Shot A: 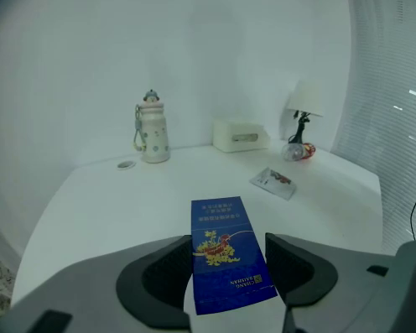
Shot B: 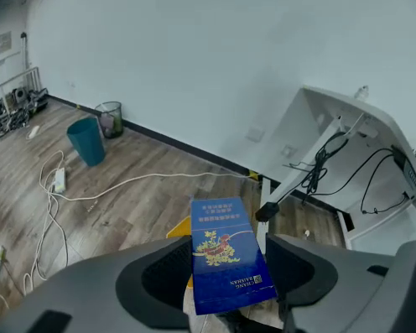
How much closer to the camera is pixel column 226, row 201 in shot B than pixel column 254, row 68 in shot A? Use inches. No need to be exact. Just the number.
14
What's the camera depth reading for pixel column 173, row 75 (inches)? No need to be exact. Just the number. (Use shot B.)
30
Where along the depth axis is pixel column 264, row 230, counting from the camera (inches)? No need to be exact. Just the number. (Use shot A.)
7
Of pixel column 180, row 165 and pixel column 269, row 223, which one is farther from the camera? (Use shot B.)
pixel column 180, row 165
